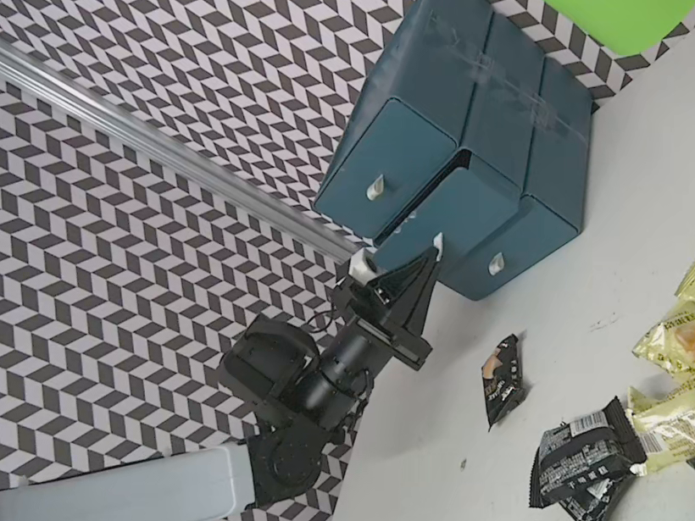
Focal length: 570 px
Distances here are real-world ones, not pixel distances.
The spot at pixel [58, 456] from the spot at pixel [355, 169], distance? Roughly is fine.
approx 54 centimetres
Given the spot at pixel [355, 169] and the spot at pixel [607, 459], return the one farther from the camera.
The spot at pixel [355, 169] is the farther one.
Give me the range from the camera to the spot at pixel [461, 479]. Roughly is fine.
Roughly 51 centimetres from the viewpoint.
